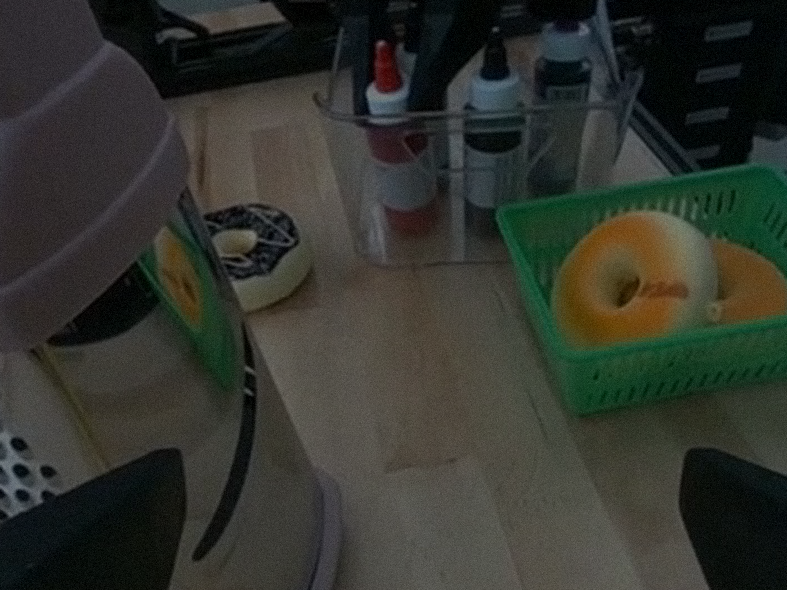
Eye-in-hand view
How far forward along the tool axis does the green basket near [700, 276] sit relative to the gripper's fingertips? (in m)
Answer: 0.212 meters.
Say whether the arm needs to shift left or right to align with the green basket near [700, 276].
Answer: Right.
